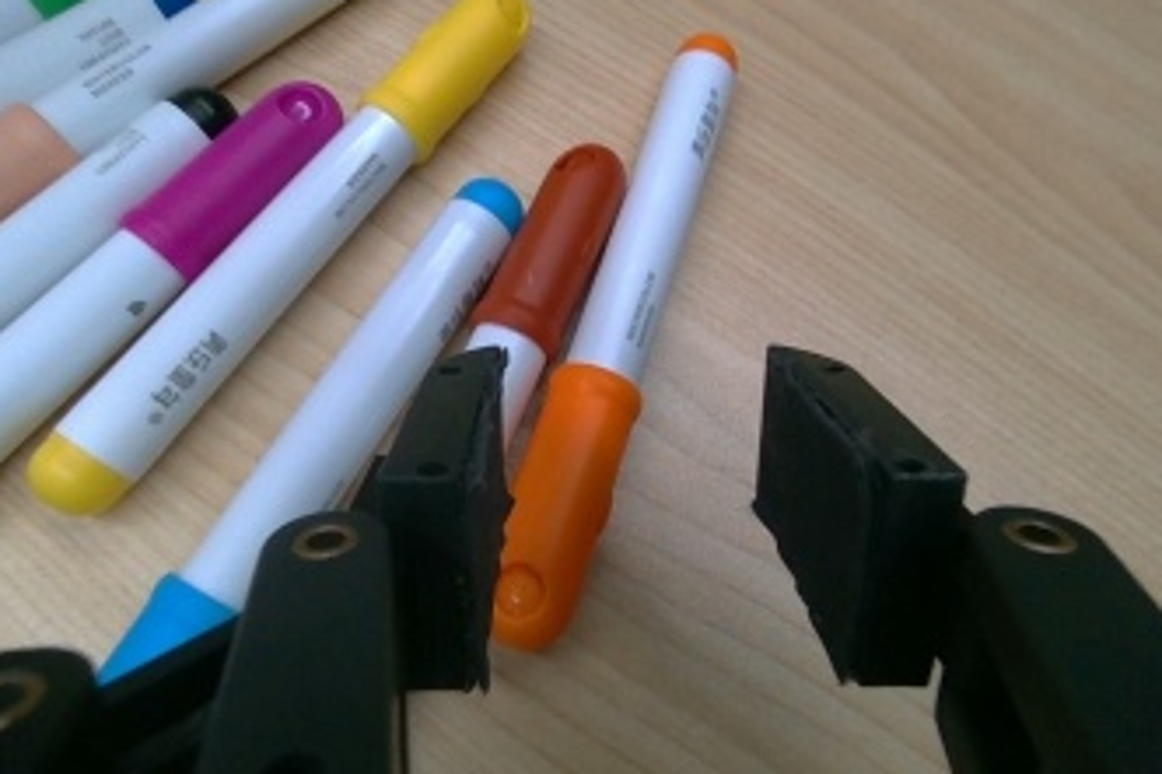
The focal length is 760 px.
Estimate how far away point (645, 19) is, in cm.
18.7
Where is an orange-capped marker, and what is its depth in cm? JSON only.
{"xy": [593, 397], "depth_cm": 13.1}
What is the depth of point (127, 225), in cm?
13.4
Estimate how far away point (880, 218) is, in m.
0.172
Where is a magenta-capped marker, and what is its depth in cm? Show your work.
Location: (190, 218)
Endpoints: (158, 249), (318, 88)
Span in pixels = sqrt((318 - 158)^2 + (249 - 88)^2) = 227 px
Physical span ≈ 4.4 cm
Depth = focal length * physical span / span in pixels = 760 * 4.4 / 227 = 14.7 cm
